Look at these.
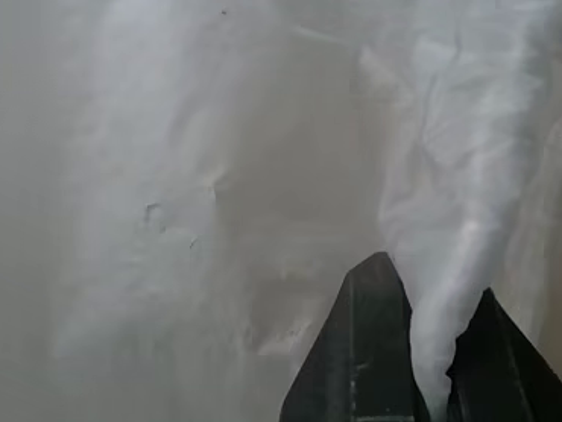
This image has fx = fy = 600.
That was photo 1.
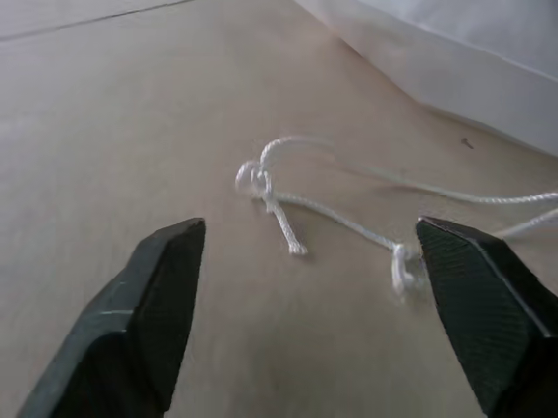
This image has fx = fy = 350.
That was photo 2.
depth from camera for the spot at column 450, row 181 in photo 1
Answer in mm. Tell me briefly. Depth: 75 mm.
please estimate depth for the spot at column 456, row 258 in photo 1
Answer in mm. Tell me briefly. The spot at column 456, row 258 in photo 1 sits about 68 mm away.
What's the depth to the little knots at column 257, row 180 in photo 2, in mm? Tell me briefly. Depth: 140 mm.
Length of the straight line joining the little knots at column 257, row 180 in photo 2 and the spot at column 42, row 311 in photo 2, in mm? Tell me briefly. Best guess: 84 mm.
